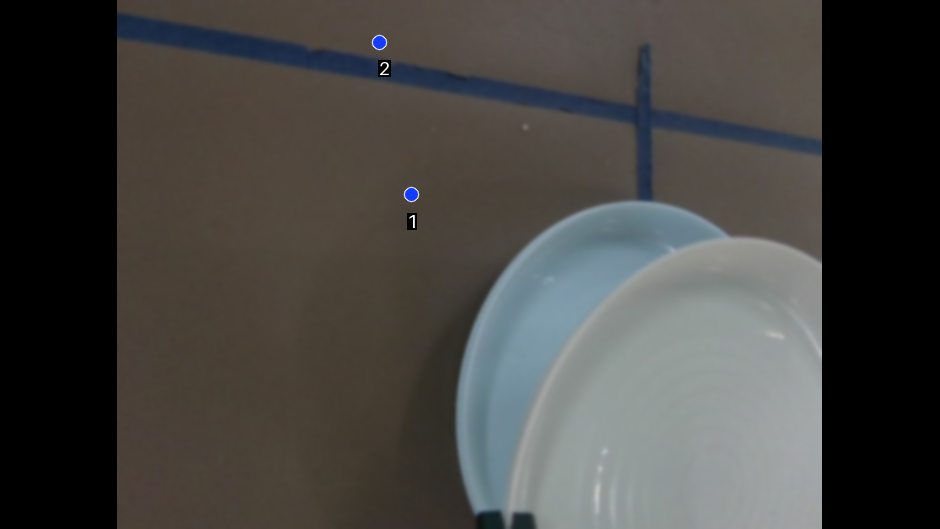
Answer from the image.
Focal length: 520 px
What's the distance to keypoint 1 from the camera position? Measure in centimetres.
21.9
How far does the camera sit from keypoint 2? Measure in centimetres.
22.0
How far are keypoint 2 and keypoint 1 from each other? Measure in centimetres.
6.6
